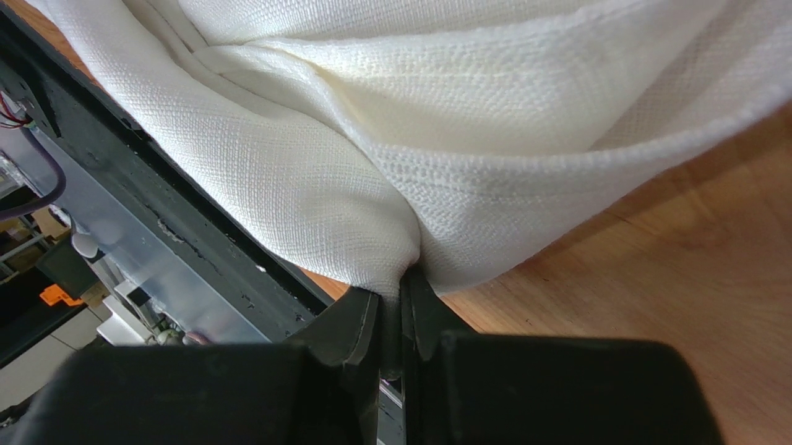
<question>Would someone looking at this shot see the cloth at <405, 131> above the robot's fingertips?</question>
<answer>Yes.</answer>
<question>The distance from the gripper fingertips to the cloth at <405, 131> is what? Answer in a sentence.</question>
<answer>The cloth at <405, 131> is located 2.5 inches from the end effector's fingertips.</answer>
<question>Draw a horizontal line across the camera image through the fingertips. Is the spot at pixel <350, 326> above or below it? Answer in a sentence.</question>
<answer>In the camera image, the spot at pixel <350, 326> is below the fingertips.</answer>
